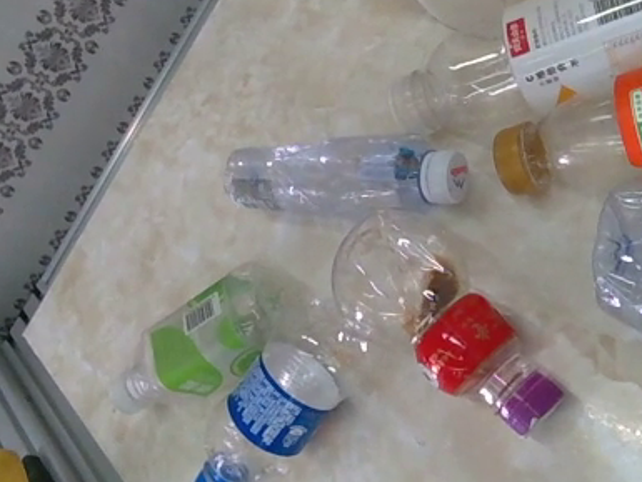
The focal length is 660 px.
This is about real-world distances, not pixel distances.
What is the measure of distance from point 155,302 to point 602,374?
1.218ft

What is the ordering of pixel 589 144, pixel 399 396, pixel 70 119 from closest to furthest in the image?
pixel 589 144
pixel 399 396
pixel 70 119

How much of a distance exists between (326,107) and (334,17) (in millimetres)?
87

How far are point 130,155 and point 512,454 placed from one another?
47.8 cm

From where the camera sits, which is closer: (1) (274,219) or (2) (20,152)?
(1) (274,219)

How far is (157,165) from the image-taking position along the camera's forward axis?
2.080 feet

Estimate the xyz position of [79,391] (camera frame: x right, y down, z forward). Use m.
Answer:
(-0.215, 0.133, 0.592)

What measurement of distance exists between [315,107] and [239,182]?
10.3cm

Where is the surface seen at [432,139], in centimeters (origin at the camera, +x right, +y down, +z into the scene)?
(7.7, -7.0, 44.6)

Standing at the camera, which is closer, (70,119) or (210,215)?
(210,215)

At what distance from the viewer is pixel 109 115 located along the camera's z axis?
0.750 meters

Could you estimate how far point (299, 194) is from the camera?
0.458 metres

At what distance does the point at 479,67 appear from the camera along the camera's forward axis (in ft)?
1.402

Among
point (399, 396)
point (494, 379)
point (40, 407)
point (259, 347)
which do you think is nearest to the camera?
point (494, 379)

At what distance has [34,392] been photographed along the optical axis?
25.54 inches

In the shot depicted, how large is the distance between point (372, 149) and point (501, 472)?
0.210 m

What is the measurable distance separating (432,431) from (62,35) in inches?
21.77

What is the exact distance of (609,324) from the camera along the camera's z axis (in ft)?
1.118

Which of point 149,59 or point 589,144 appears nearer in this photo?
point 589,144

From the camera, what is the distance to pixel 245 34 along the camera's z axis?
2.026ft

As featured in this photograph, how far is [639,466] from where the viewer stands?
1.023ft

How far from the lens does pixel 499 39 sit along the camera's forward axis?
17.12 inches

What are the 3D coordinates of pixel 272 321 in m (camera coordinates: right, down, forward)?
(-0.032, 0.054, 0.448)
